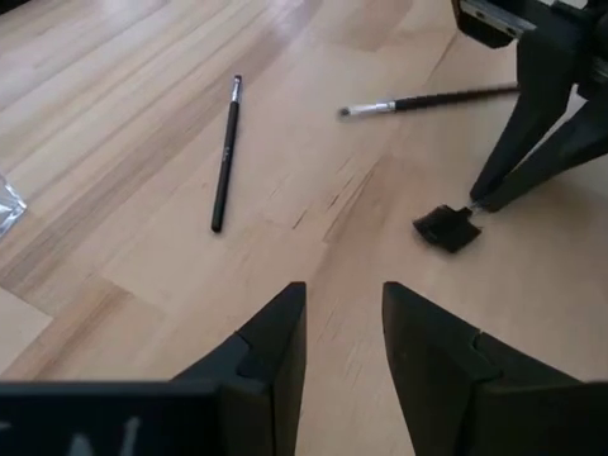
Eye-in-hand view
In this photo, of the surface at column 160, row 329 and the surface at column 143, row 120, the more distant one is the surface at column 143, row 120.
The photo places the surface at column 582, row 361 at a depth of 6 inches.
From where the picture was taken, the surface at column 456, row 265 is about 8 inches away.
